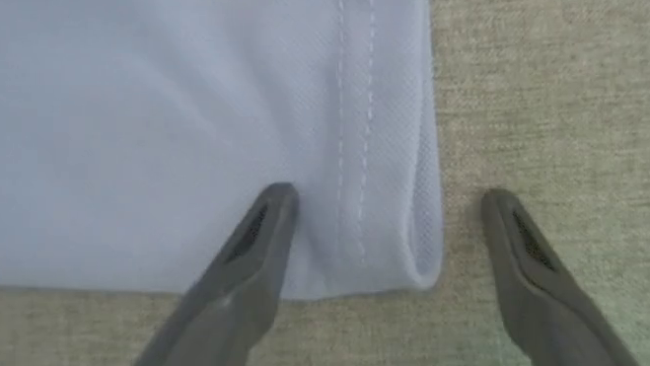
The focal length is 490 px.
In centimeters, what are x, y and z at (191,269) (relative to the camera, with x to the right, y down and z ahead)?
(-2.9, 1.9, 11.1)

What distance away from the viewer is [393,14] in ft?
0.322

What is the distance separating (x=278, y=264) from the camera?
9.2 cm

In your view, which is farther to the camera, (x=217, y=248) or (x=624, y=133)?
(x=217, y=248)

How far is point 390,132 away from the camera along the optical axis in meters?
0.098

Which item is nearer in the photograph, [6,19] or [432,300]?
[432,300]

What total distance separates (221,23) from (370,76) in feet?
0.118

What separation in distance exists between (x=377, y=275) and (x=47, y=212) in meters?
0.077

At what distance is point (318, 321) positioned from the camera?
10.1cm

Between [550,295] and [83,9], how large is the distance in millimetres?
114

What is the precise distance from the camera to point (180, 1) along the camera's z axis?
109mm

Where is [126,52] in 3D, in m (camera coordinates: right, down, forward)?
(-0.044, -0.029, 0.112)

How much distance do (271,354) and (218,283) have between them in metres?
0.028

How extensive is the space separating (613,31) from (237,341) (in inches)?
3.57

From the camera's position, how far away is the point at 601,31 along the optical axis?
9.1 centimetres

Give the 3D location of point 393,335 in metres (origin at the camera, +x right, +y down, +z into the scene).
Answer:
(0.014, 0.030, 0.097)

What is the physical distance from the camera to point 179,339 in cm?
7.3

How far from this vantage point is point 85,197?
0.378 feet

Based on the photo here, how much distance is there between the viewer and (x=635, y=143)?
0.089m

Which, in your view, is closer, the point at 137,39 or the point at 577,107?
the point at 577,107

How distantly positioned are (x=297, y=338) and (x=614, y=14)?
0.301 feet
